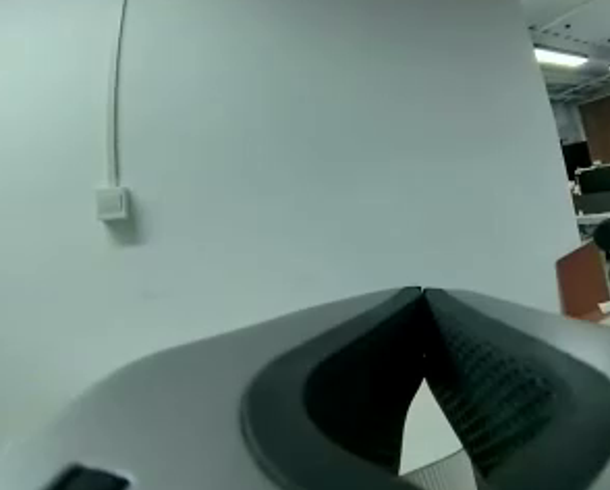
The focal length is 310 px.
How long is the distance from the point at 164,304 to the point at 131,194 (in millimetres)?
315

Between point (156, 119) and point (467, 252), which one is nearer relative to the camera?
point (156, 119)

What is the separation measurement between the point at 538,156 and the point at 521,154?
0.419 ft

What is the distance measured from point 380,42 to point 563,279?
4.738 feet

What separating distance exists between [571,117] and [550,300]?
4.46 meters

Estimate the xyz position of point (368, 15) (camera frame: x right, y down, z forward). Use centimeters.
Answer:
(19.1, -87.1, 98.4)

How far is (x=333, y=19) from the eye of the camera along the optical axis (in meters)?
0.96

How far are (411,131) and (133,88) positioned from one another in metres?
0.94

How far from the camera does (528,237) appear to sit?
3.992 feet

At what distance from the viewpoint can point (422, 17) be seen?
40.22 inches

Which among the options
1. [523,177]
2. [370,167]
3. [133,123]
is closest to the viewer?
[133,123]

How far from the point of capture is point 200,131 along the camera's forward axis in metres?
0.94

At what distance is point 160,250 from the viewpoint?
0.95 meters

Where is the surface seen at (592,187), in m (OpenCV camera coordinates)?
(2.960, -0.393, 2.374)

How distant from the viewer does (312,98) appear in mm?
988

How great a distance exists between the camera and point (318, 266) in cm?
104.4

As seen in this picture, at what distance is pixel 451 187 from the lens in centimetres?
111.3

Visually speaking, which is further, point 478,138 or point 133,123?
point 478,138

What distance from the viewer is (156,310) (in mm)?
964

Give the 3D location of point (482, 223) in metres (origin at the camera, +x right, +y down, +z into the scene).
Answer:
(0.706, -0.055, 1.154)

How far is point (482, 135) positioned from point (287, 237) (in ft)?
2.96

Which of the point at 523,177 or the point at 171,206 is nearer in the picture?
the point at 171,206

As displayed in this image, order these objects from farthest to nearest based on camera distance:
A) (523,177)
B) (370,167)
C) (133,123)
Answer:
(523,177) → (370,167) → (133,123)
